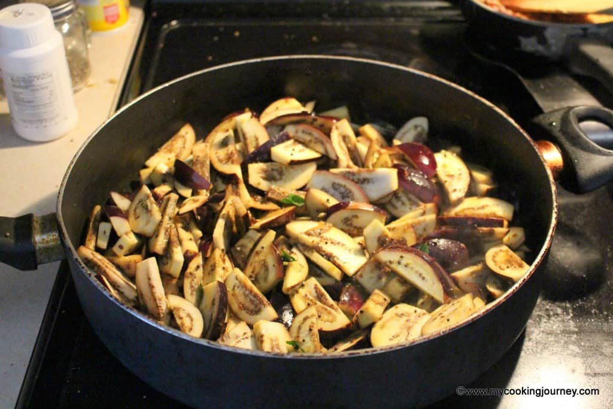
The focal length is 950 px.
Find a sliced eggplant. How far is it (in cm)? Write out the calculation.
Location: (418, 270)
Edge pixels: (382, 248), (452, 292)
Size in the image = sqrt((452 - 382)^2 + (292 - 248)^2) = 83 px
Real size ≈ 5.2 cm
Depth = focal length * real size / size in the image = 950 * 5.2 / 83 = 59.5 cm
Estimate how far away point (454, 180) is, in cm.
69.3
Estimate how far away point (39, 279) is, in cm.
66.0
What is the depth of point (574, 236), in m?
0.713
